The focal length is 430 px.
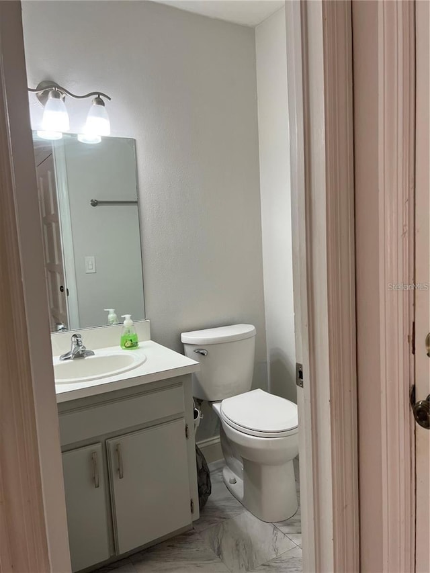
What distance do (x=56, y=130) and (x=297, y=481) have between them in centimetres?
201

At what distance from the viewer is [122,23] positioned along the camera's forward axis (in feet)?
6.58

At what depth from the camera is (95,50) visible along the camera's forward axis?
1951mm

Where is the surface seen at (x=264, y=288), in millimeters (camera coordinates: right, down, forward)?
(292, 12, 2566)

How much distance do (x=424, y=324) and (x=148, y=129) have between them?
5.49ft

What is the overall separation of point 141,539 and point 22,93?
5.44 ft

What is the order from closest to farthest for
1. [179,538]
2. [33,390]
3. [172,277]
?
[33,390] < [179,538] < [172,277]

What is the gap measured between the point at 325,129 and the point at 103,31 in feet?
5.05

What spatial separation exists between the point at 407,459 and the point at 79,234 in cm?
160

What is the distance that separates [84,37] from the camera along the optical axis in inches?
75.7

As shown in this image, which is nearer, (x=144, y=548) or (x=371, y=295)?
(x=371, y=295)

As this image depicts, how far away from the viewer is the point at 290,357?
7.85 ft

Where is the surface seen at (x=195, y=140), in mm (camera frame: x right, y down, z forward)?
(-103, -759, 2248)

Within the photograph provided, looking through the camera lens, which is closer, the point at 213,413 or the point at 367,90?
the point at 367,90

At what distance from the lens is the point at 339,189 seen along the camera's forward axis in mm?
918

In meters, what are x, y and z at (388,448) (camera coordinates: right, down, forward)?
(0.37, 0.34, 0.92)

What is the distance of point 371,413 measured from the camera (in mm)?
961

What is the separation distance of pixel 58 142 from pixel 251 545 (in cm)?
189

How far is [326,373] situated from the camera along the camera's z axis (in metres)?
0.96

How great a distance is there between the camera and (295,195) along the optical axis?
99 cm

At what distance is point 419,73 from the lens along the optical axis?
820 mm

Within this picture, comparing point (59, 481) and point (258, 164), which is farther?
point (258, 164)

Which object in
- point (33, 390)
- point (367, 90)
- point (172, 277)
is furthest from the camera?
point (172, 277)
